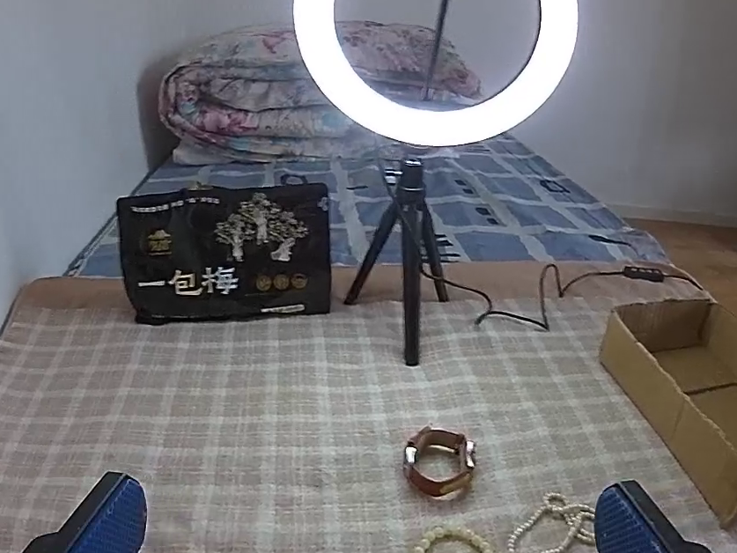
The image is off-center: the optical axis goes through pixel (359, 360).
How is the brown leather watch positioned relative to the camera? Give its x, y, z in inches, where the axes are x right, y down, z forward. 2.1, 3.6, 17.3
